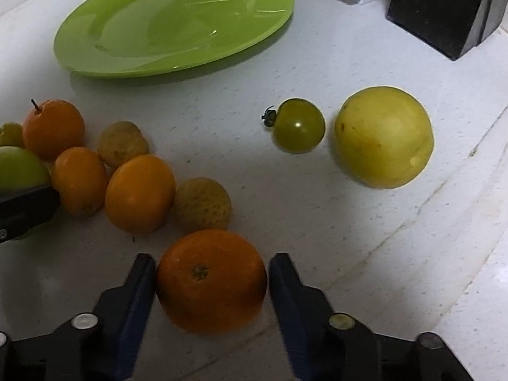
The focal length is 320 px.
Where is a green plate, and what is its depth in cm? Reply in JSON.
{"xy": [183, 15], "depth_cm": 26.5}
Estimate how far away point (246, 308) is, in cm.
10.5
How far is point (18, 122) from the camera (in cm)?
22.2
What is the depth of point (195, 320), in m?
0.10
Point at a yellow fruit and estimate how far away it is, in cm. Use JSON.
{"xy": [203, 201], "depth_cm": 13.6}
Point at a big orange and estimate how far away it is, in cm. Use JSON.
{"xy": [212, 277], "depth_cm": 10.4}
